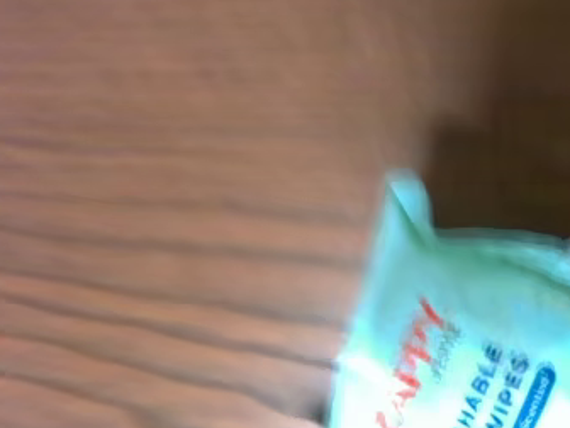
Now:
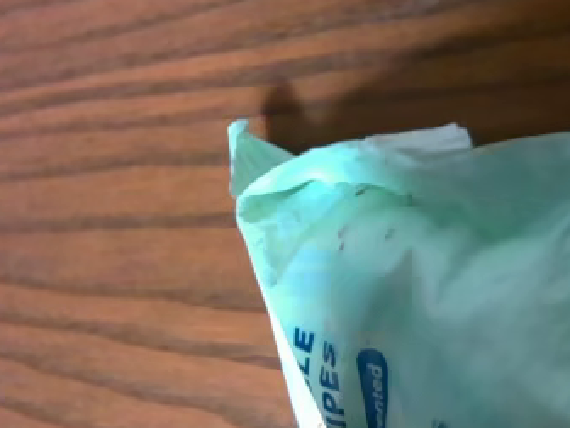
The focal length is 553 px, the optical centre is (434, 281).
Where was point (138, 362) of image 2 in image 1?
[183, 353]
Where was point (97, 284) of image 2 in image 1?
[157, 291]
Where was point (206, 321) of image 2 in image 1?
[250, 326]
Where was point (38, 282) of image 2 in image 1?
[99, 284]
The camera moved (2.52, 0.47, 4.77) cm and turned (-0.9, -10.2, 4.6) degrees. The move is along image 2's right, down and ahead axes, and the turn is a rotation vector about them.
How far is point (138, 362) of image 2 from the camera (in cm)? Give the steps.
In image 1: (183, 353)
Lens distortion: small
Corrected for the turn = (183, 353) rotated by (0.9, 10.2, -4.6) degrees = (300, 355)
Disparity in x = 300 − 138 = 162 px
Pixels from centre = 300 − 434 = -134 px
Depth = (focal length × move right − pixels from centre × move ahead) / disparity = (553 × 2.52 − (-134) × 4.77) / 162 = (1393.56 − (-639.18)) / 162 = 2032.74 / 162 = 12.5 cm
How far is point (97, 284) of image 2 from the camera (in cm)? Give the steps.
In image 1: (157, 291)
Lens distortion: small
Corrected for the turn = (157, 291) rotated by (0.9, 10.2, -4.6) degrees = (272, 299)
Disparity in x = 272 − 97 = 175 px
Pixels from centre = 272 − 434 = -162 px
Depth = (focal length × move right − pixels from centre × move ahead) / disparity = (553 × 2.52 − (-162) × 4.77) / 175 = (1393.56 − (-772.74)) / 175 = 2166.3 / 175 = 12.4 cm
